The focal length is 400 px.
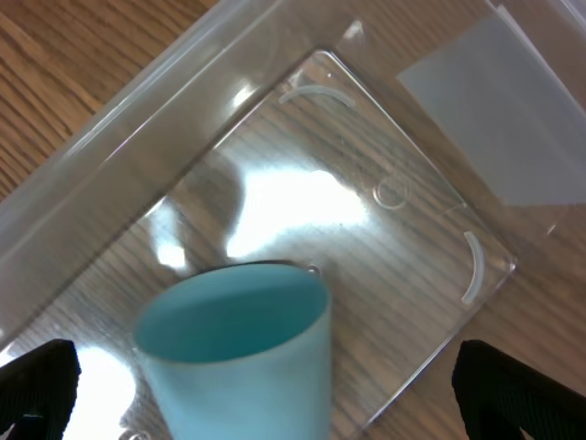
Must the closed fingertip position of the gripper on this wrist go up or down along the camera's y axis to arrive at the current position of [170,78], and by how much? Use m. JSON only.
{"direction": "up", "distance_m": 0.070}

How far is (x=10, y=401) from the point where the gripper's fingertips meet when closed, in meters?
0.051

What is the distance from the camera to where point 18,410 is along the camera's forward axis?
2.76 inches

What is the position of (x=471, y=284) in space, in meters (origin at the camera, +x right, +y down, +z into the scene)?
(0.096, 0.035, 0.221)

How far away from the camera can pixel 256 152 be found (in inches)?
7.74

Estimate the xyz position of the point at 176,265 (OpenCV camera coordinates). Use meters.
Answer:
(-0.058, 0.023, 0.191)

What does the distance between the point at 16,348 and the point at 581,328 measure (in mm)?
300

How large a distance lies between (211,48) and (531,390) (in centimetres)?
9.9

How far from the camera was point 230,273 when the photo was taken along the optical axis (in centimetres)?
19.5

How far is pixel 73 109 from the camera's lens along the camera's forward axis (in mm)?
179

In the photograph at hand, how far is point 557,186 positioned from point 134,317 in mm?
190

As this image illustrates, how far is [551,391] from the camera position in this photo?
7.1 centimetres

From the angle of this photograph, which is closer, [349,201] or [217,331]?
[217,331]

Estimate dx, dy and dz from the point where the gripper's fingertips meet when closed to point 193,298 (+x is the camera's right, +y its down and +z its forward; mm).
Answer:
(-40, 4, 93)

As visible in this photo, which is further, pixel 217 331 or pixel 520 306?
pixel 520 306

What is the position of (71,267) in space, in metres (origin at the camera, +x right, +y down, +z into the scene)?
(-0.104, 0.022, 0.177)

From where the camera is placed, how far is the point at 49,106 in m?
0.177

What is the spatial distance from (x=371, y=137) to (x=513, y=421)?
0.151m

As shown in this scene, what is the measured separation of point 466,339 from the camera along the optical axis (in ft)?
0.728

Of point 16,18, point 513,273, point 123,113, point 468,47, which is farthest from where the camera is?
point 513,273

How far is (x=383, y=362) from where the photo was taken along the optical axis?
21.4 centimetres

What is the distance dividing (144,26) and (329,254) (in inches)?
5.68

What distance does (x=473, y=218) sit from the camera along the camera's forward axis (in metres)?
0.219

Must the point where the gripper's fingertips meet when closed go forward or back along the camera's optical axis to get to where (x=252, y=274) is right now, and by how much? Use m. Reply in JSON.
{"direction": "forward", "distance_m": 0.101}

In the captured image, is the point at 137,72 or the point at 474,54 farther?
the point at 137,72

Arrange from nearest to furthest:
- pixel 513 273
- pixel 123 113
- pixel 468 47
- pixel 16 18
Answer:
pixel 123 113 < pixel 468 47 < pixel 16 18 < pixel 513 273

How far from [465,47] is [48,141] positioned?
0.179 m
